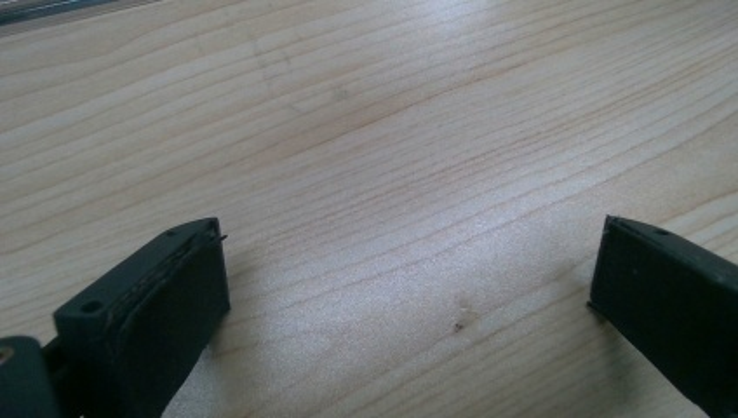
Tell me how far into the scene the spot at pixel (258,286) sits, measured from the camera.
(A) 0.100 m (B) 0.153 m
(A)
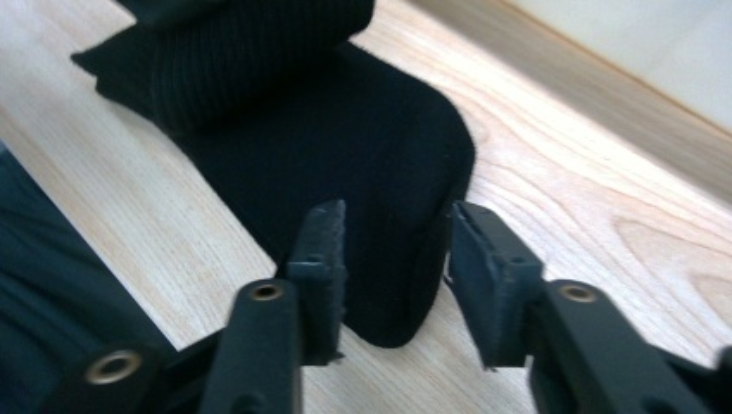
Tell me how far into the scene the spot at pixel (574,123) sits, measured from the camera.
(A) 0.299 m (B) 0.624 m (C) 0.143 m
(C)
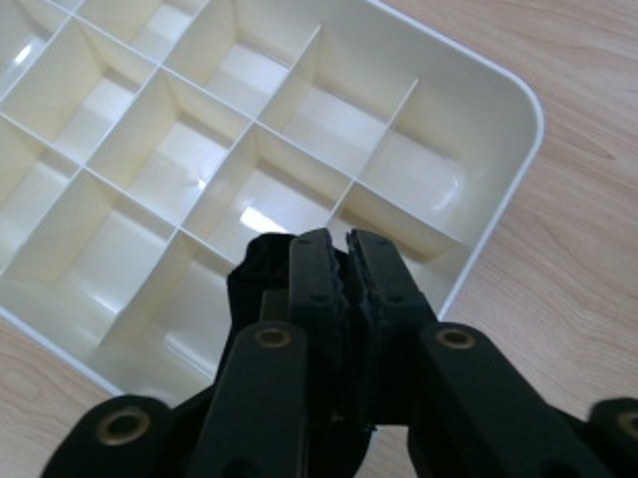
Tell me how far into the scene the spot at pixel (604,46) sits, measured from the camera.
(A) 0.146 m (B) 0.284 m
(B)
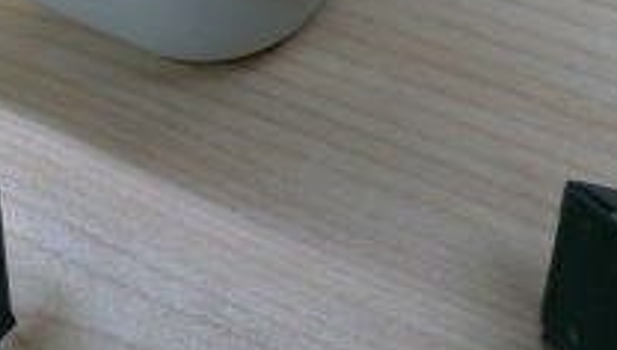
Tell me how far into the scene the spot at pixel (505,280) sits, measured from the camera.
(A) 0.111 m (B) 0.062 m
(A)
